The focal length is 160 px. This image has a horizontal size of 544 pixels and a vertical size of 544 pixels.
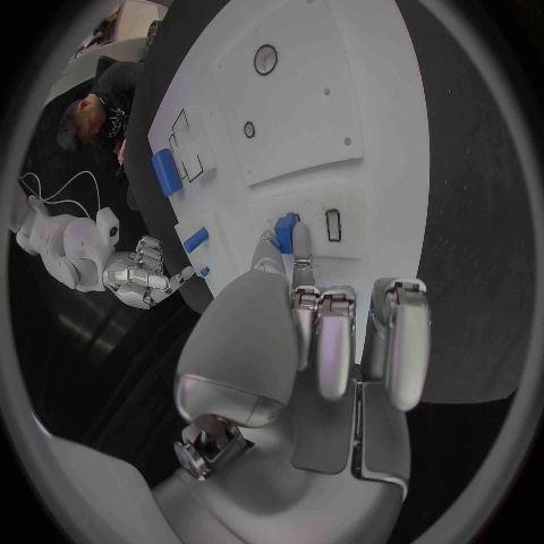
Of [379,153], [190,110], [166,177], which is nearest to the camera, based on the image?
[379,153]

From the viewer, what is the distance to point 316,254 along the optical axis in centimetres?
14.5

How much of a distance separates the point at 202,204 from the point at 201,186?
0.076ft

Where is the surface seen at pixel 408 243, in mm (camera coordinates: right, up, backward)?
(109, 19, -97)

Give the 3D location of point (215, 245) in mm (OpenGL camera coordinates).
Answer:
(-85, 32, -217)

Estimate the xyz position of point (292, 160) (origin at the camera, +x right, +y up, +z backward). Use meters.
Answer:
(0.015, 0.072, -0.112)

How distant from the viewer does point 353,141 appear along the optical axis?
3.25 inches

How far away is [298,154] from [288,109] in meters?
0.030

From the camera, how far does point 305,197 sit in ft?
0.405

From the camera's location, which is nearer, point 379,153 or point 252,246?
point 379,153

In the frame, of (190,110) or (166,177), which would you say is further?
(166,177)

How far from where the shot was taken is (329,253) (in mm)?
137

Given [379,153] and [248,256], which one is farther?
[248,256]

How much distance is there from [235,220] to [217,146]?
0.077 metres

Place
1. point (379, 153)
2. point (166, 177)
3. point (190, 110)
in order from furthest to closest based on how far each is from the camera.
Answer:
point (166, 177), point (190, 110), point (379, 153)

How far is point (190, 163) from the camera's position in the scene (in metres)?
0.157

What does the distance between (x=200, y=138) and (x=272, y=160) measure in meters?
0.099

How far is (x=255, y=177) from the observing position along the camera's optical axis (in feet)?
0.452

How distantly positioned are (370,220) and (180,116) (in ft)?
0.730

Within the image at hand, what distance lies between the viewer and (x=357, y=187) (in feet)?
0.319

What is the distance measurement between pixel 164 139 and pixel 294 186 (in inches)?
9.52

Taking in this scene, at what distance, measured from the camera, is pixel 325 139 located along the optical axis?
0.300 feet

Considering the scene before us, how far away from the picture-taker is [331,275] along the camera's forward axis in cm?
15.5
